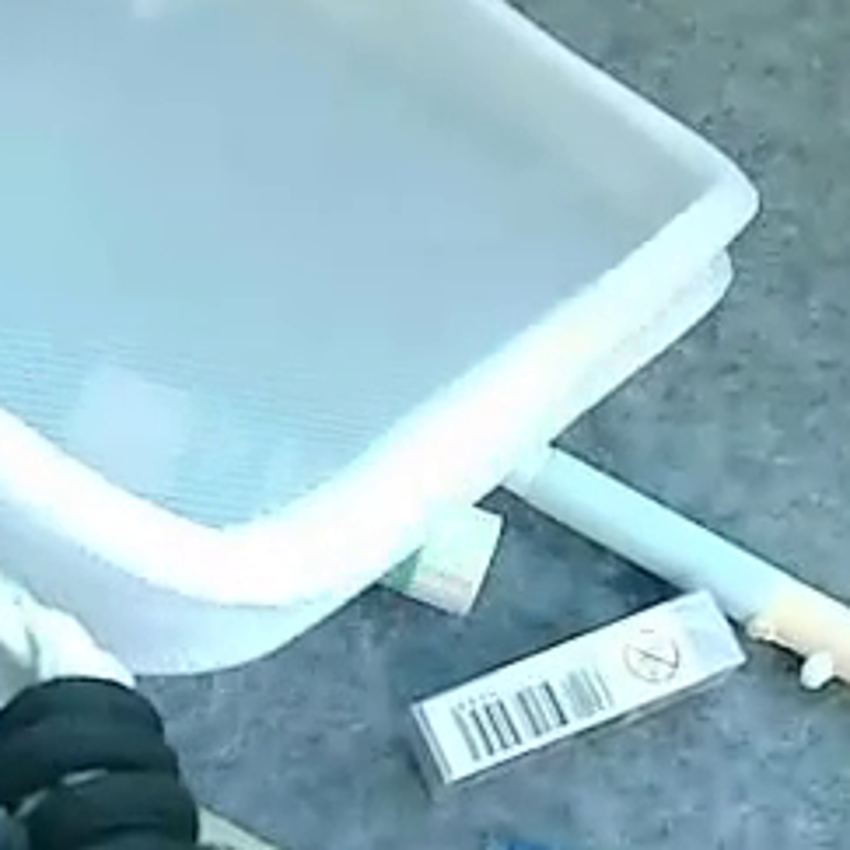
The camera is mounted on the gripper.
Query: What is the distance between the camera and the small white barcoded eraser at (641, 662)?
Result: roughly 28 cm
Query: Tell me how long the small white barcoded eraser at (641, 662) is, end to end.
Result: roughly 6 cm
